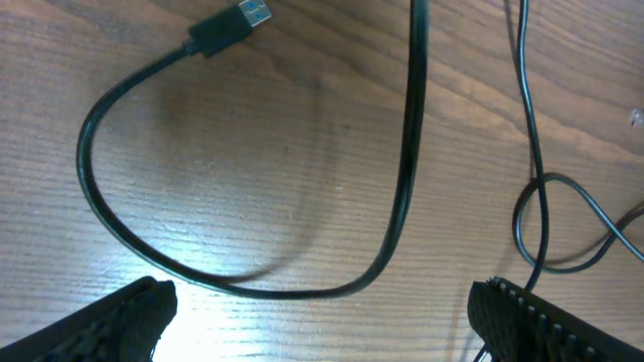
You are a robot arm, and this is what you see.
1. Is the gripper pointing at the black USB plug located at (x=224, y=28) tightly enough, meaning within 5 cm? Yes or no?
No.
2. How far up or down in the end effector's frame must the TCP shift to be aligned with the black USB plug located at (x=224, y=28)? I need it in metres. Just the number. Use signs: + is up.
0.069
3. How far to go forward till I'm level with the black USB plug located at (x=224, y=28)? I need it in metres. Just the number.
0.104
